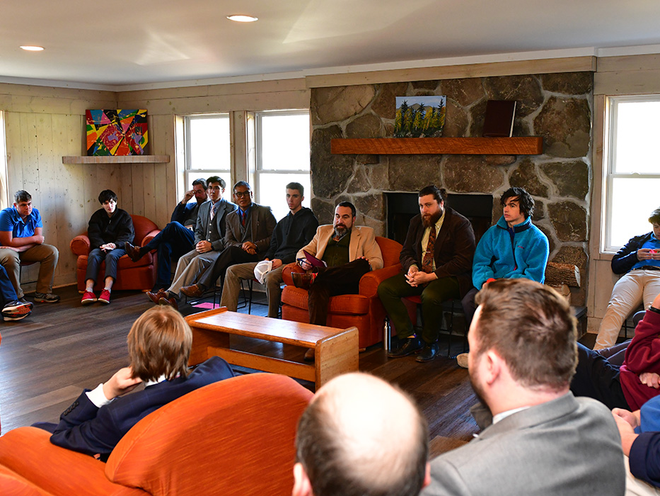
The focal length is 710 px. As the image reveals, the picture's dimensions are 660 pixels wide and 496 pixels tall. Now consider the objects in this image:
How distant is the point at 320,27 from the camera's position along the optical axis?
4457mm

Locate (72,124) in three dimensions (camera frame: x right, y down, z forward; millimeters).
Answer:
(-2986, -1432, 8198)

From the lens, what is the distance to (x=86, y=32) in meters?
4.70

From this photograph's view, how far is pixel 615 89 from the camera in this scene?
543 cm

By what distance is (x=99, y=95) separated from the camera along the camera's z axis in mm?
8431

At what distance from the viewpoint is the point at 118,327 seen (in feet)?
19.8

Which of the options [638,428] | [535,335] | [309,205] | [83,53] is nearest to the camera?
[535,335]

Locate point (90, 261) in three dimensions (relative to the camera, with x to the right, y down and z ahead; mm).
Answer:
(-2452, 133, 7227)

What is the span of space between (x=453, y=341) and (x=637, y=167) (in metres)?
2.01

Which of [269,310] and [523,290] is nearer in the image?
[523,290]

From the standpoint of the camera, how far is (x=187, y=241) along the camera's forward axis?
7.66 metres

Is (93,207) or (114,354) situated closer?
(114,354)

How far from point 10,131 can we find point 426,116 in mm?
4501

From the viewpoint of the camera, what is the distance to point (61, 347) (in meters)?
5.38

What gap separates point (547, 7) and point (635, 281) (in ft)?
7.17

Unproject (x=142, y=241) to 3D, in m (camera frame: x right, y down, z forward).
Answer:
(-2.13, -0.08, 8.03)

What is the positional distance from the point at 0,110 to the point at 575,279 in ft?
19.7

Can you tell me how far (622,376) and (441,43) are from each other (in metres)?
3.08

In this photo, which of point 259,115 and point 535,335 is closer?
point 535,335

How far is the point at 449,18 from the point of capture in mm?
4146

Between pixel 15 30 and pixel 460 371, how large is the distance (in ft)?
12.2

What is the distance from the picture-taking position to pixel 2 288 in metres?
6.56

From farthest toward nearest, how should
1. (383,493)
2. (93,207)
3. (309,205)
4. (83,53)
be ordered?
1. (93,207)
2. (309,205)
3. (83,53)
4. (383,493)
